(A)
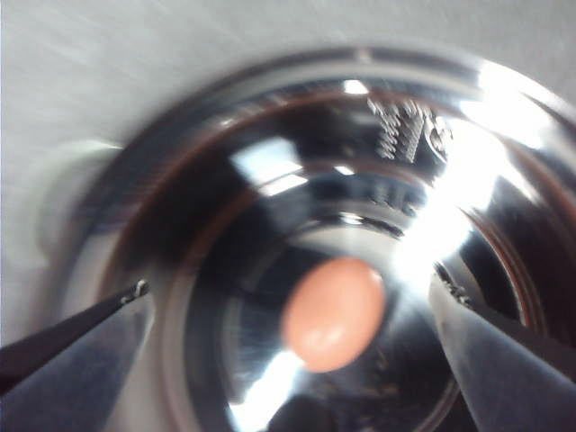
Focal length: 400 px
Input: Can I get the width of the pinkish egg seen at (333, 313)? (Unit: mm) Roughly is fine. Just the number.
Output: 55
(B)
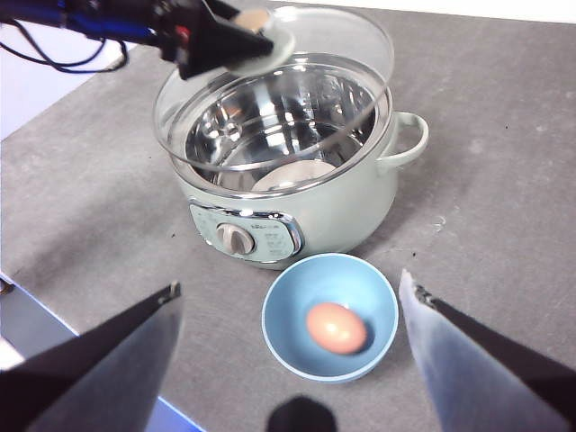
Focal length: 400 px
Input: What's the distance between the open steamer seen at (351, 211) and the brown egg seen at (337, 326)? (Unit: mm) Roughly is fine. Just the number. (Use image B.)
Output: 107
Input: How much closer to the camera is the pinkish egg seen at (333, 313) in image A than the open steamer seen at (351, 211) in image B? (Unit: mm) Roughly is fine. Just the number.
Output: 199
